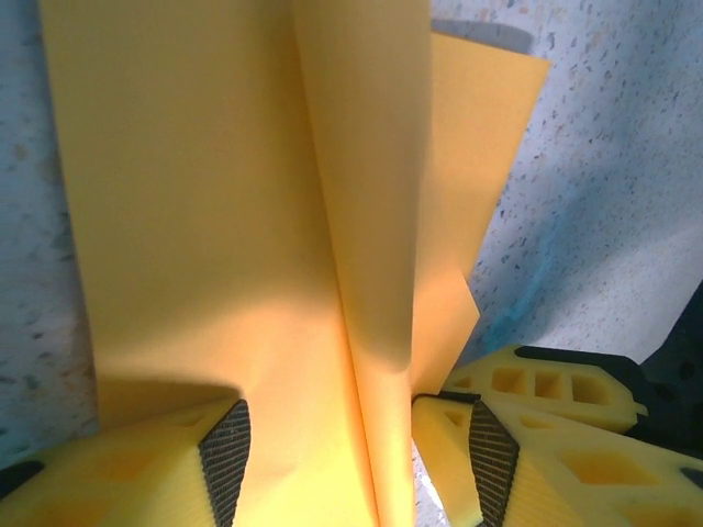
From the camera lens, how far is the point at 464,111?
9.4cm

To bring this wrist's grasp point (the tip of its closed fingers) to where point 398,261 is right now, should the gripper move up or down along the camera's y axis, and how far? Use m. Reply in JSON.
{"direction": "up", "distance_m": 0.034}

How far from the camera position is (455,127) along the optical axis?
0.094 metres

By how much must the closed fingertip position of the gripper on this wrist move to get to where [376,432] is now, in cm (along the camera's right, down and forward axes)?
(0.5, 1.1, 2.0)

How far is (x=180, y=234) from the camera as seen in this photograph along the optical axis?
6.6 cm

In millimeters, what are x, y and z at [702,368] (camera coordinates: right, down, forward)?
(112, 34, 135)

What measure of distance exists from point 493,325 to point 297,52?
5.03 inches

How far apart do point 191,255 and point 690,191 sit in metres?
0.312

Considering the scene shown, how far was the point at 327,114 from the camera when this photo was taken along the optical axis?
0.218 ft

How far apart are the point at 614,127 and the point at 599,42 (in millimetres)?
43

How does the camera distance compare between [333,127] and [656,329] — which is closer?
[333,127]

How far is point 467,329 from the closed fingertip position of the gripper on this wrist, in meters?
0.053

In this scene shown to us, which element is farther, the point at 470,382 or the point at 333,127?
the point at 470,382

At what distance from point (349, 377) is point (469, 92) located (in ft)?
0.237

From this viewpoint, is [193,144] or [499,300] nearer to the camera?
[193,144]

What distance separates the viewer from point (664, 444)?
120 millimetres

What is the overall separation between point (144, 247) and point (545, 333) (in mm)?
192

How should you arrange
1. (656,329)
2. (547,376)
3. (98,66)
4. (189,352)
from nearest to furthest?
1. (98,66)
2. (189,352)
3. (547,376)
4. (656,329)

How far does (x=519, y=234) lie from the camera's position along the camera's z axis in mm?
140

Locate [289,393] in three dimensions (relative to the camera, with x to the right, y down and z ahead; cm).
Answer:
(-1.4, 3.0, 9.7)

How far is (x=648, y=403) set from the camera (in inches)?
4.94

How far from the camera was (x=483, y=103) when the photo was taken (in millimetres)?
96

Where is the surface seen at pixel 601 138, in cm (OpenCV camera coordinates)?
(8.7, -4.3, 14.8)

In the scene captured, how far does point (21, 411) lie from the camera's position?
63 mm

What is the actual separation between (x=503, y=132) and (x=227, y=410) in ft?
0.296

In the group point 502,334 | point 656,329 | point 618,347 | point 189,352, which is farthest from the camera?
point 656,329

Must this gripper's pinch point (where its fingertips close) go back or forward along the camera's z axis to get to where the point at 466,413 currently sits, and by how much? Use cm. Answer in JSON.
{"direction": "forward", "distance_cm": 3.6}
